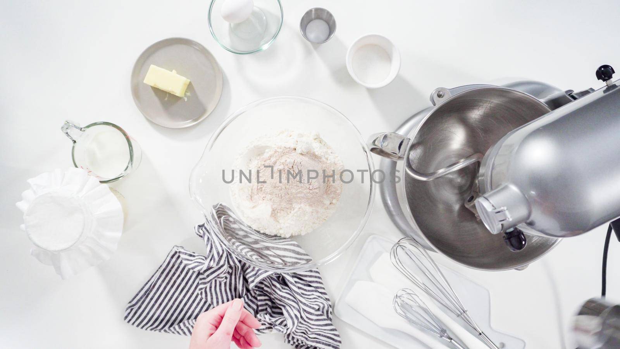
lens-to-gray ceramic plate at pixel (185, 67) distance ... 64.3 centimeters
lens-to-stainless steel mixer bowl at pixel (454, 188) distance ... 56.1 centimeters
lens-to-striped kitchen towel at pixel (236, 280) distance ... 62.2 centimeters
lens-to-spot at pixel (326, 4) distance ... 65.9 centimeters
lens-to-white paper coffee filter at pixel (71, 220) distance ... 52.1 centimeters
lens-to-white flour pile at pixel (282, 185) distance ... 56.3 centimeters
